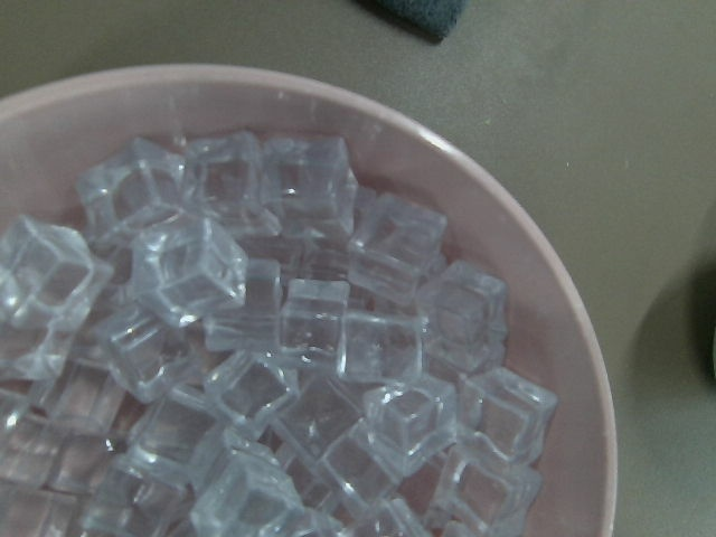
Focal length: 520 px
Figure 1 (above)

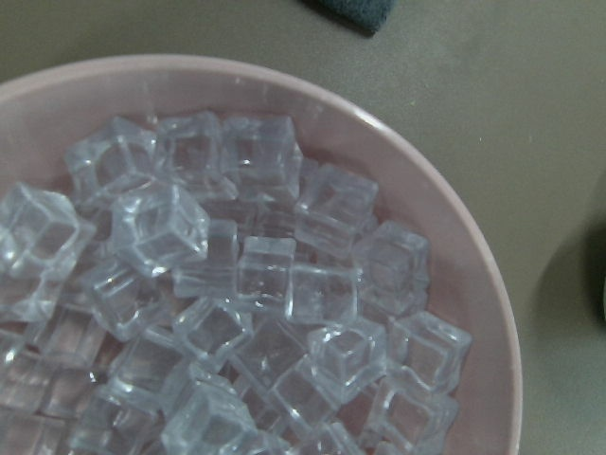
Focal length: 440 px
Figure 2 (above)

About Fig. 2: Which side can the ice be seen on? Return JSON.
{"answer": "left"}
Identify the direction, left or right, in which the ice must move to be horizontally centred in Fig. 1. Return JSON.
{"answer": "right"}
